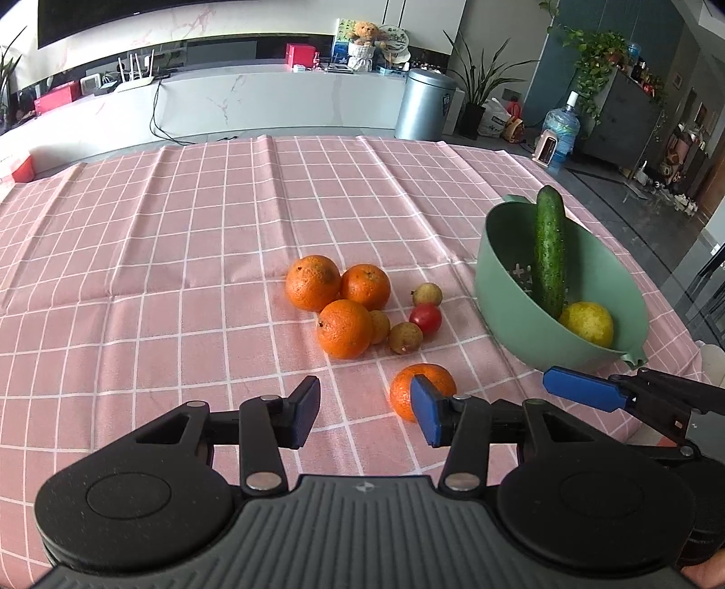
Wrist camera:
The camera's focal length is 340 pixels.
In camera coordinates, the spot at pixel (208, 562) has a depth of 3.6 cm.
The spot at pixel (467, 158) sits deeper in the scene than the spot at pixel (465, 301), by 26.6 cm.
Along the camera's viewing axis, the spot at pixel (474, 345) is 28.6 cm out.
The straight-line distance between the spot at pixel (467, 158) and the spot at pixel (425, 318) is 44.6 cm.
